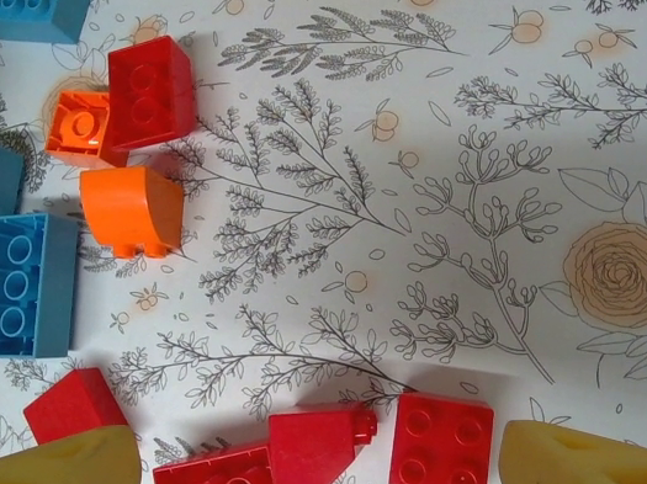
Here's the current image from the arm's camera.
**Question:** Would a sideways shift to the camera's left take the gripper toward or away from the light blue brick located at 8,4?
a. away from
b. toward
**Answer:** b

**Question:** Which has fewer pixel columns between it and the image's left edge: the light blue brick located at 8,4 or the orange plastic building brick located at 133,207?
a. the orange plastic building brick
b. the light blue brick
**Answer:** b

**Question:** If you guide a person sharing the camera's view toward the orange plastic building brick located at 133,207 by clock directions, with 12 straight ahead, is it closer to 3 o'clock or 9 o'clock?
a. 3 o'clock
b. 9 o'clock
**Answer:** b

